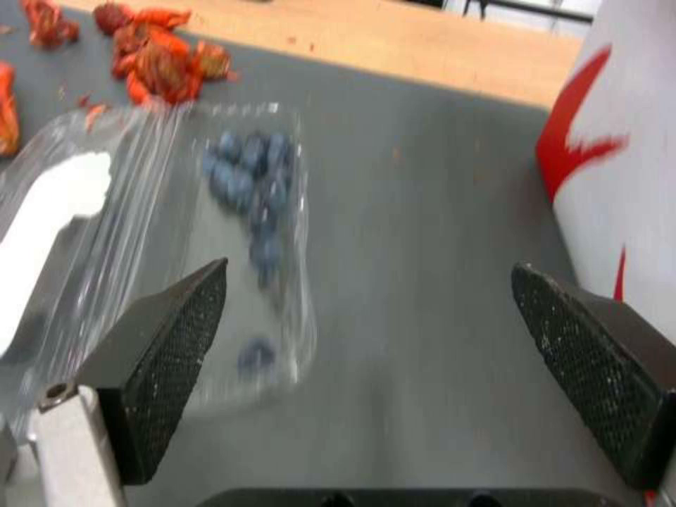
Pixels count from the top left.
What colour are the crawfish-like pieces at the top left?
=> They are reddish orange.
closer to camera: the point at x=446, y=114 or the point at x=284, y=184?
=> The point at x=284, y=184.
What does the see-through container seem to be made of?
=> Clear plastic
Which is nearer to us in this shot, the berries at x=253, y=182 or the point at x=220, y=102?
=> The berries at x=253, y=182.
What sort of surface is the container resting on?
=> It is resting on a smooth, dark grey surface.
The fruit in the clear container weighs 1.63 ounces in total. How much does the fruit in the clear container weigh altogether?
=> 1.63 ounces
